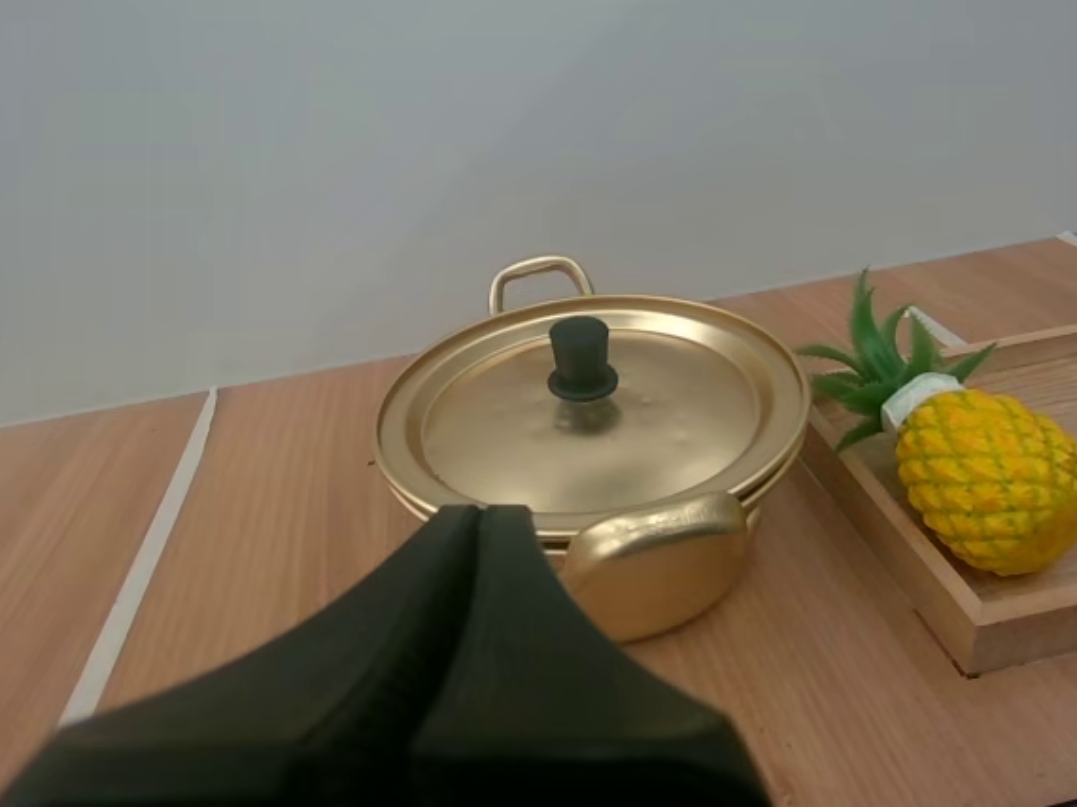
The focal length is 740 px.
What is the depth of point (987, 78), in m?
0.48
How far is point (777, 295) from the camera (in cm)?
51.1
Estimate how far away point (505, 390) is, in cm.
30.9
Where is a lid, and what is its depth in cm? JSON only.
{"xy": [645, 401], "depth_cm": 28.4}
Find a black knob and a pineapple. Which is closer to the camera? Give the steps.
Black knob: pixel (581, 377), depth: about 28.3 cm
Pineapple: pixel (1000, 484), depth: about 24.4 cm
Depths: 24.4 < 28.3
Closer: pineapple
